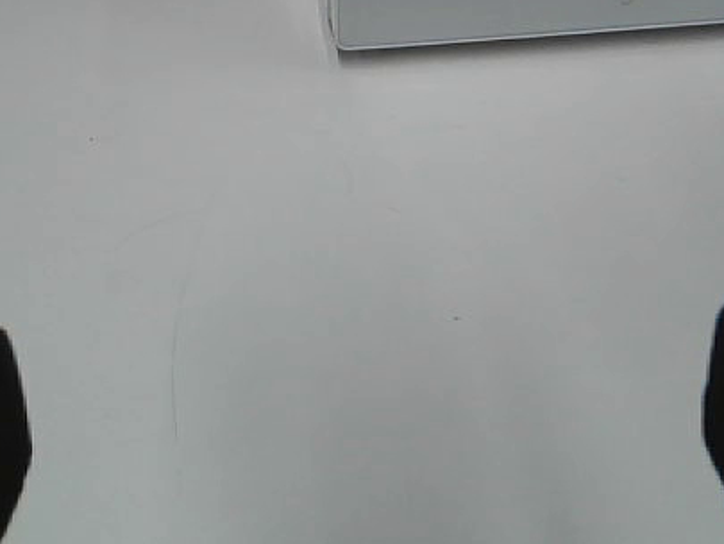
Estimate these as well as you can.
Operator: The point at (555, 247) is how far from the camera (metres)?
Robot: Around 0.466 m
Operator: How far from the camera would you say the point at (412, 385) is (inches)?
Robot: Around 16.5 in
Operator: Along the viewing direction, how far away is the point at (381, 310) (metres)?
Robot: Around 0.444 m
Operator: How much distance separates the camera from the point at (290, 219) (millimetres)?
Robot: Around 479 mm
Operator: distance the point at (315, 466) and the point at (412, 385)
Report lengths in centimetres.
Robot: Around 5.9 cm
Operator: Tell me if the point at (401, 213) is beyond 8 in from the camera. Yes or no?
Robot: Yes
